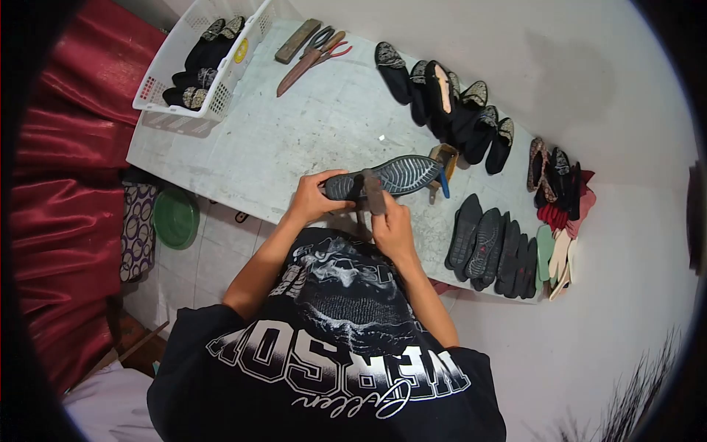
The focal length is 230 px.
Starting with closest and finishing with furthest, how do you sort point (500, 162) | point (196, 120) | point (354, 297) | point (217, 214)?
point (354, 297), point (196, 120), point (500, 162), point (217, 214)

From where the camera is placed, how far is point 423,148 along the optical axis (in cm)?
66.5

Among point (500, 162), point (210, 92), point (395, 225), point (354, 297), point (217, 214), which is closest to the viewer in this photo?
point (354, 297)

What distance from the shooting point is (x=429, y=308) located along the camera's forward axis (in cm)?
38.3

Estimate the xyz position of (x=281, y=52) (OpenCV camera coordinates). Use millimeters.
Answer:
(-248, -526, 547)

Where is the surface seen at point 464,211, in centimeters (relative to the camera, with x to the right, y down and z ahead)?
(34.1, -2.3, 68.1)

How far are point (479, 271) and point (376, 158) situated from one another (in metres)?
0.49

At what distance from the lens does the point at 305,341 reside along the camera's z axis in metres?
0.20

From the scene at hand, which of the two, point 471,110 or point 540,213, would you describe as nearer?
point 471,110

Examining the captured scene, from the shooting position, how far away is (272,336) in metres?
0.20

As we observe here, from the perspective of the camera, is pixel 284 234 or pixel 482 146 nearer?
pixel 284 234

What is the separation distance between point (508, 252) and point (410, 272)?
22.30 inches

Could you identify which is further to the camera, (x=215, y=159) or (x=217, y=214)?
(x=217, y=214)

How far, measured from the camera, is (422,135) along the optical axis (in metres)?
0.66

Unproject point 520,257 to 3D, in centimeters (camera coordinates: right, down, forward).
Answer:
(63.8, 15.6, 72.4)

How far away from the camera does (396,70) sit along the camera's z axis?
0.61m

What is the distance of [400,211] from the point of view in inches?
14.83

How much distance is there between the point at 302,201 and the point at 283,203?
199 millimetres

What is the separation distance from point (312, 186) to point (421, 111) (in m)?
0.43

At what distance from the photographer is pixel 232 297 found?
0.34 meters

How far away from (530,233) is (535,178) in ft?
0.75

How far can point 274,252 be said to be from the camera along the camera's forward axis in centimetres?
41.2

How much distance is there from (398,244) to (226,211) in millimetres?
1348
